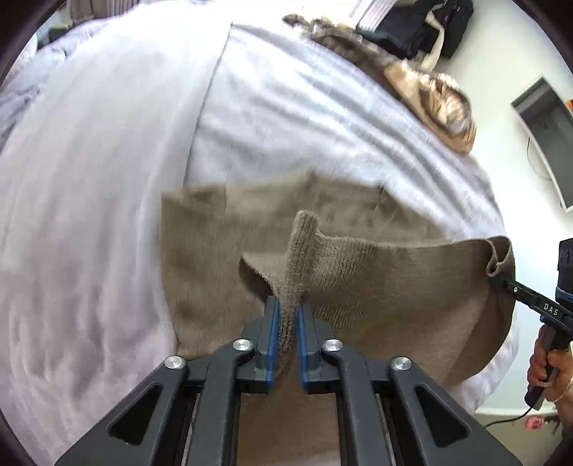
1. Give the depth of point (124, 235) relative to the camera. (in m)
0.179 metres
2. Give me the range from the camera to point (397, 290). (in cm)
15.5 centimetres
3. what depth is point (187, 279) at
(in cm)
18.3 centimetres
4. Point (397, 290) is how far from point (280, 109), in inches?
12.5 inches
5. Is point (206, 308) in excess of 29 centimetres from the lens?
no
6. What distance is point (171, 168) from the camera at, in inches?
8.9 inches
